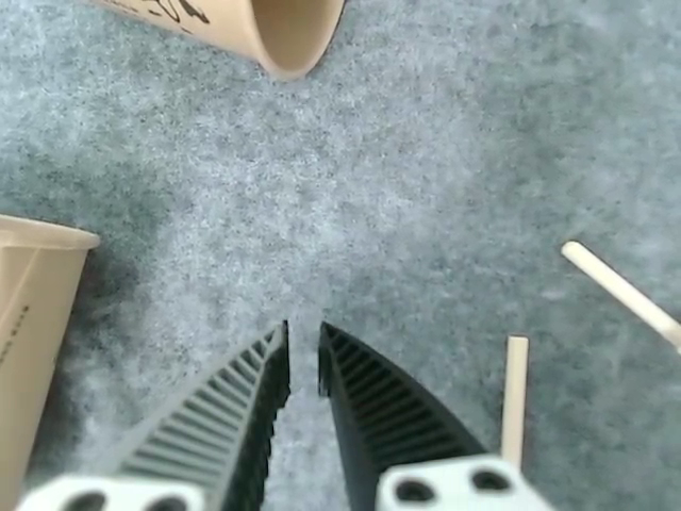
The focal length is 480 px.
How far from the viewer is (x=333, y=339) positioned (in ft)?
0.401

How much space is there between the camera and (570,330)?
14.7 centimetres

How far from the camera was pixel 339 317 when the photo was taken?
0.153 metres

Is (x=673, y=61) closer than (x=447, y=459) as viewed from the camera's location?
No

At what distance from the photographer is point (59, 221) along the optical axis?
0.163 meters

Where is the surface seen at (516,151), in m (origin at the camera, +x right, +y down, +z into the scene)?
(0.057, -0.034, 0.155)

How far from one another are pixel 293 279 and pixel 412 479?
90 millimetres

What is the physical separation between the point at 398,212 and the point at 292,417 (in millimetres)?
73

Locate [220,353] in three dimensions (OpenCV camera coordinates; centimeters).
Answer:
(-3.8, 3.1, 15.4)

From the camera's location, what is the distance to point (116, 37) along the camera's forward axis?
0.170m

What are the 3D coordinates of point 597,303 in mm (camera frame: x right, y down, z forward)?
(79, 14, 147)

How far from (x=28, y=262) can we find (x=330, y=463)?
10.0 centimetres

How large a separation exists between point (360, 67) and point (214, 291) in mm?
89

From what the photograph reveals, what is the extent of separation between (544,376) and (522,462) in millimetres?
26

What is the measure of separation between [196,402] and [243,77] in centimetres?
11.4

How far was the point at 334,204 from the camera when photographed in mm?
157

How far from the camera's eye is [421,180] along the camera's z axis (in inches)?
6.13

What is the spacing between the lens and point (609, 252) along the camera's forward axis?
149 mm

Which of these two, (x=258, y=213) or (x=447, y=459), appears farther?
(x=258, y=213)

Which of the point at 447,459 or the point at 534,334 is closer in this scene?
the point at 447,459

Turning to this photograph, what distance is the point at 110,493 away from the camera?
0.226 ft
